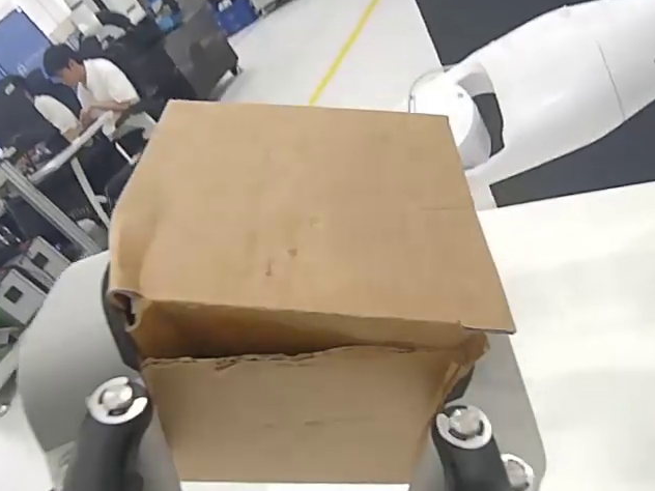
the box at (306,285) measured width = 0.08 m
